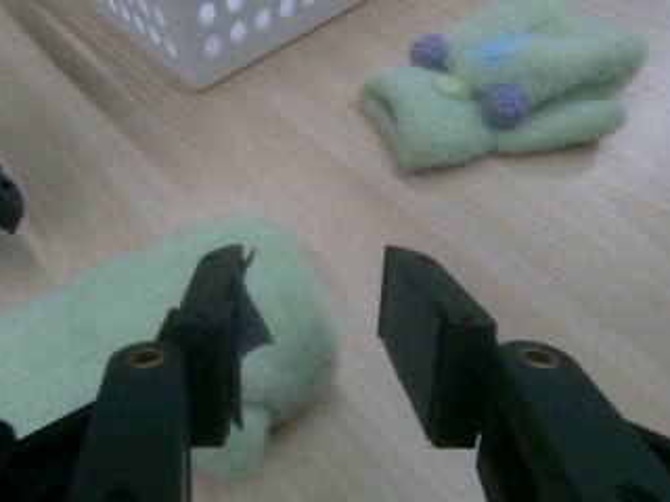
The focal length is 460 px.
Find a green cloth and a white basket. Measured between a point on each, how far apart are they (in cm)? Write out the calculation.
Green cloth: at (528, 47), depth ≈ 19.0 cm
White basket: at (206, 36), depth ≈ 20.6 cm
Difference across the image ≈ 13.8 cm
Depth difference = 20.6 - 19.0 = 1.6 cm
Total distance = √(difference across the image² + depth difference²) = √(13.8² + 1.6²) = 13.9 cm
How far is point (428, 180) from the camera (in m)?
0.189
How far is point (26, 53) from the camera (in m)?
0.261
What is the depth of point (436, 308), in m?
0.076
